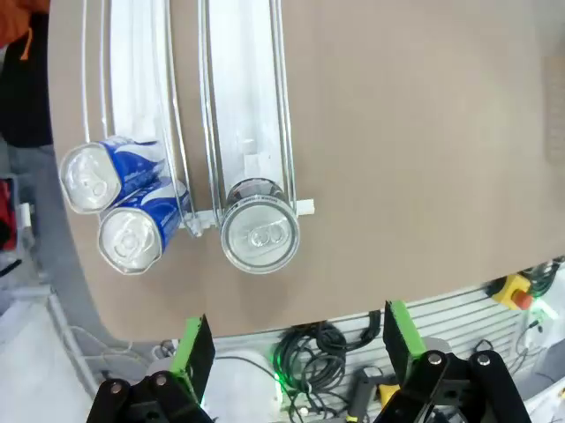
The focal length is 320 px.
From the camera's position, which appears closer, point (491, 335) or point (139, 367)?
point (491, 335)

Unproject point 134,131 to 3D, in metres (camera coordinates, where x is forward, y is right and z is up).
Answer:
(0.313, -0.170, 0.106)

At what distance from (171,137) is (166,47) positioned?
0.336ft

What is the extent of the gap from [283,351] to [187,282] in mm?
270

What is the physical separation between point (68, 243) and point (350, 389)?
135.6 centimetres

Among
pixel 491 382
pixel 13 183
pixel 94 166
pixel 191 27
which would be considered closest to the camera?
pixel 491 382

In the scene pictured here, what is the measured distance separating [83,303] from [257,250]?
155.3 cm

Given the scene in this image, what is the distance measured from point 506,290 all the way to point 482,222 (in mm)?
289

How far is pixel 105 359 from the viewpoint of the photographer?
144.4 centimetres

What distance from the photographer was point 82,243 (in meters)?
0.345

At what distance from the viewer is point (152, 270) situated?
369mm

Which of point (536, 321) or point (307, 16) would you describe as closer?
point (307, 16)

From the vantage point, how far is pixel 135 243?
0.213 m

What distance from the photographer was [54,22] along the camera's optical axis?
255mm

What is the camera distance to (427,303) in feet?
1.991

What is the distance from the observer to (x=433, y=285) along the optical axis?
1.410 ft

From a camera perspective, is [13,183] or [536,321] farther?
[13,183]

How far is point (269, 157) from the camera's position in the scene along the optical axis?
340mm

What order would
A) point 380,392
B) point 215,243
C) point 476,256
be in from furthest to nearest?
point 380,392 → point 476,256 → point 215,243

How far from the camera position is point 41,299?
4.210 feet

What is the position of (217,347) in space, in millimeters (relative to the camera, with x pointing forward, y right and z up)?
(567, -136, -228)

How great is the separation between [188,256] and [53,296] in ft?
4.789

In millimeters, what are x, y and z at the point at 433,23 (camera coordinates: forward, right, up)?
(319, 183, 260)
